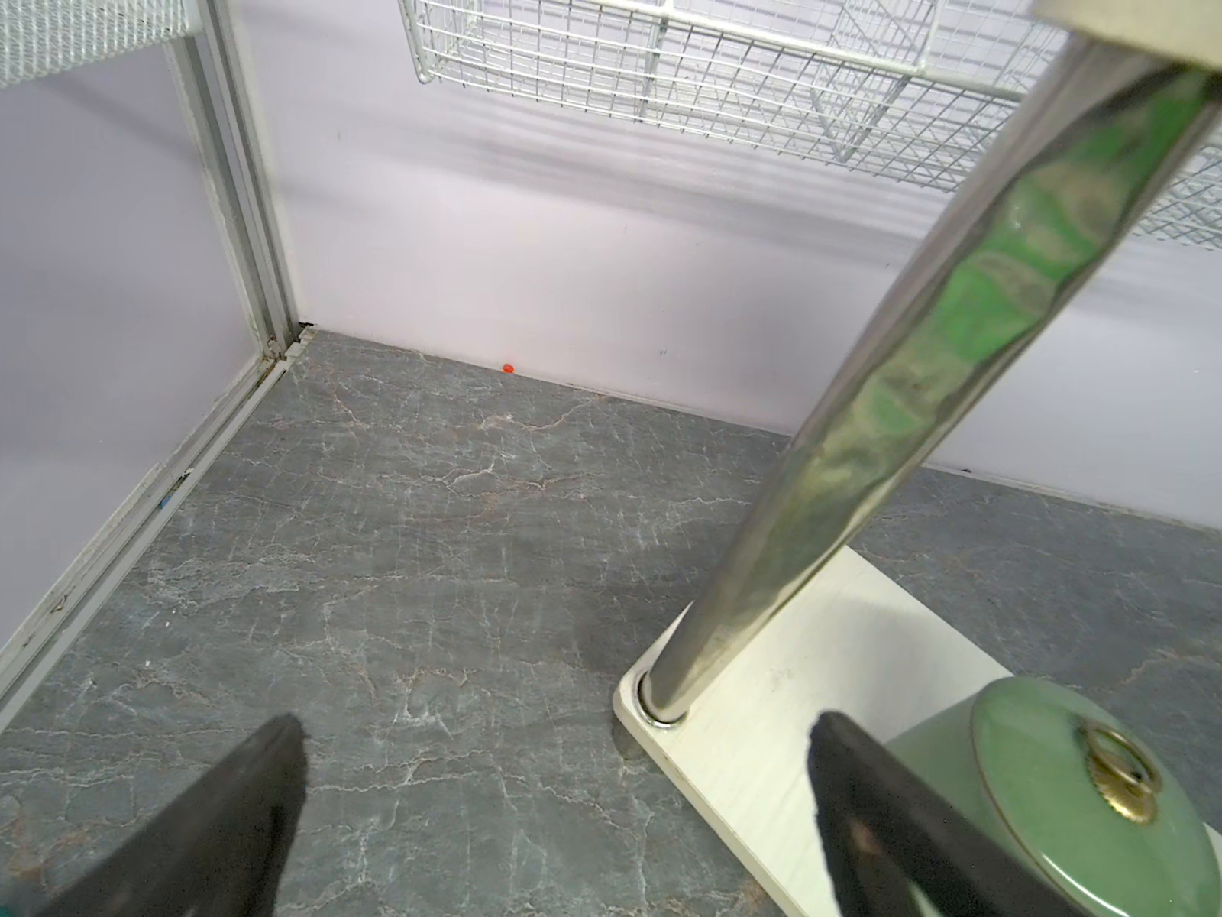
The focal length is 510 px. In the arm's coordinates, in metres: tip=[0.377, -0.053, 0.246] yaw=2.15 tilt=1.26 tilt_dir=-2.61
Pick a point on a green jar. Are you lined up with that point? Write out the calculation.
Green jar: at (1091, 801)
Going straight down, the gripper lands at: (474, 908)
Offset right in the image ≈ 0.204 m
Offset up in the image ≈ 0.014 m
Image right, in the arm's axes = (cos(yaw), sin(yaw)) = (cos(2.15), sin(2.15)) = (-0.547, 0.837)
Image up, in the arm's axes = (-sin(yaw), cos(yaw)) = (-0.837, -0.547)
Move = offset right × image right + offset up × image up = 0.204 × (-0.547, 0.837) + 0.014 × (-0.837, -0.547) = (-0.123, 0.163) m
New position = tip + move = (0.377, -0.053) + (-0.123, 0.163) = (0.254, 0.110) m
Length of the move = √((-0.123)² + 0.163²) = 0.204 m
Lined up (within 0.02 m)? 0.204 ≥ 0.02, so no
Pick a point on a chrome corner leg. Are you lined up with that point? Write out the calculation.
Chrome corner leg: at (918, 398)
Going straight down, the gripper lands at: (474, 908)
Offset right in the image ≈ 0.082 m
Offset up in the image ≈ 0.061 m
Image right, in the arm's axes = (cos(yaw), sin(yaw)) = (cos(2.15), sin(2.15)) = (-0.547, 0.837)
Image up, in the arm's axes = (-sin(yaw), cos(yaw)) = (-0.837, -0.547)
Move = offset right × image right + offset up × image up = 0.082 × (-0.547, 0.837) + 0.061 × (-0.837, -0.547) = (-0.096, 0.035) m
New position = tip + move = (0.377, -0.053) + (-0.096, 0.035) = (0.281, -0.018) m
Length of the move = √((-0.096)² + 0.035²) = 0.102 m
Lined up (within 0.02 m)? 0.102 ≥ 0.02, so no
